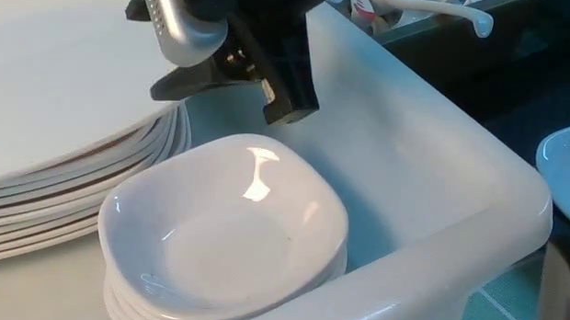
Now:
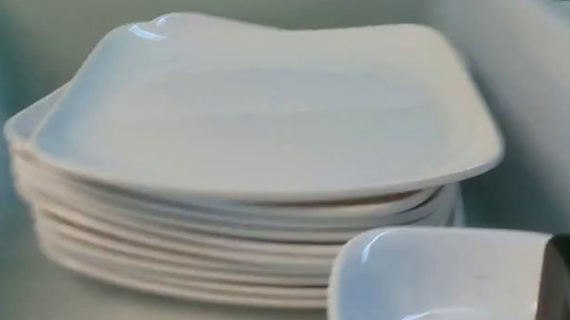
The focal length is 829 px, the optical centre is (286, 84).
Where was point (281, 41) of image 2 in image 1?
[6, 4]
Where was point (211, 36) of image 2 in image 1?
out of view
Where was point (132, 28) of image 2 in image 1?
out of view
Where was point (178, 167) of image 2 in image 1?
out of view
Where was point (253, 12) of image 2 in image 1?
out of view
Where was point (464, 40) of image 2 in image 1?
out of view
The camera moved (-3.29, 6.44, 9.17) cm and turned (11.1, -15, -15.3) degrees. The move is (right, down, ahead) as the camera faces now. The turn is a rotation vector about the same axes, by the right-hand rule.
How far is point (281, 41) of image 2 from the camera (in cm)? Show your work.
Same point in image 1: (6, 4)
Lens distortion: small
With the camera's turn undone = (6, 4) rotated by (-11.1, 15, 15.3) degrees = (240, 125)
Disparity in y = 125 - 41 = 84 px
Pixels from centre = 125 - 84 = 41 px
Depth = (focal length · move down - pixels from centre · move ahead) / disparity = (829 · 6.44 - 41 · 9.17) / 84 = (5338.76 - 375.97) / 84 = 4962.79 / 84 = 59.1 cm
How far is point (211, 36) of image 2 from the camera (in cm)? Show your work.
Same point in image 1: out of view, so can't triangulate
Depth by eye ≈ 59.6 cm
